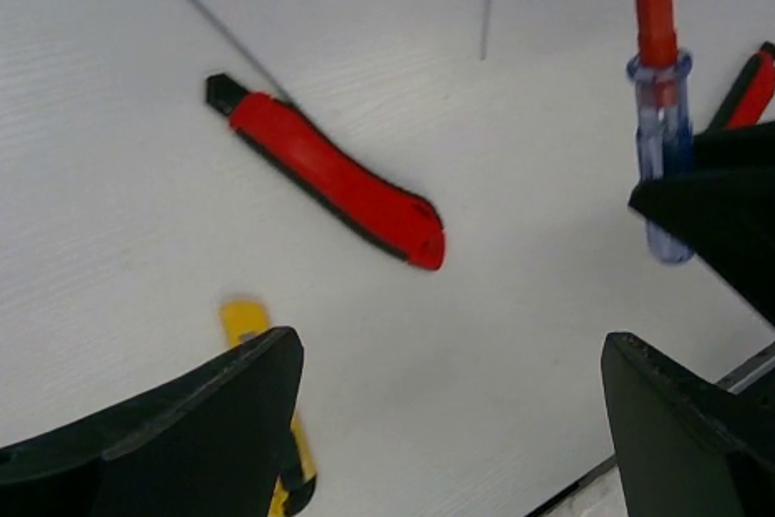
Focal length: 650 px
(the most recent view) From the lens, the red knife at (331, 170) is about 13.8 inches away.
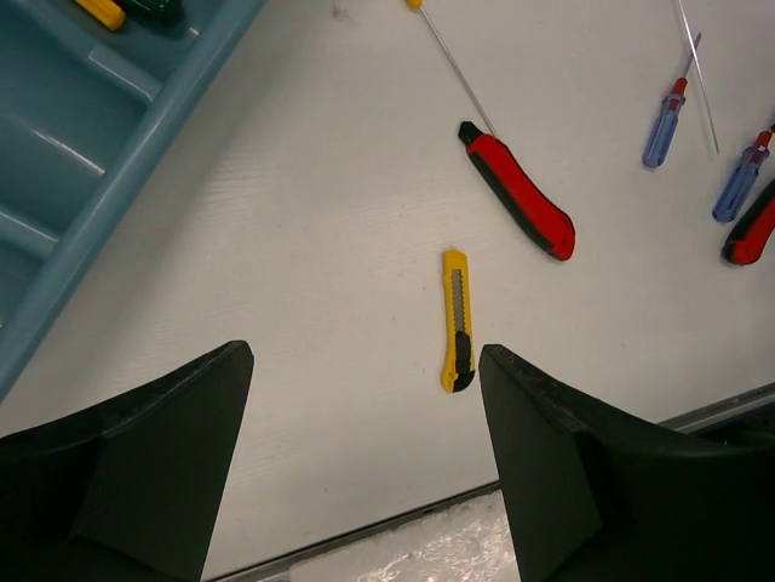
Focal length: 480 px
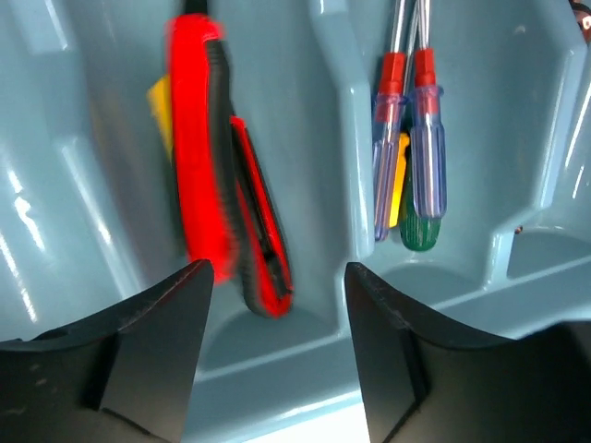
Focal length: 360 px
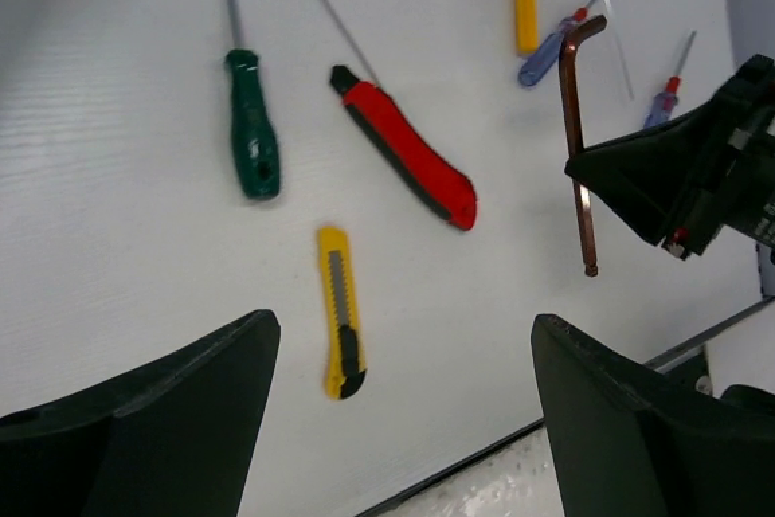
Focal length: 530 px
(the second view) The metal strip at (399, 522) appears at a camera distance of 16.4 inches.
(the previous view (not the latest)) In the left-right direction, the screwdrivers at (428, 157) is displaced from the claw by 3.6 inches to the right.
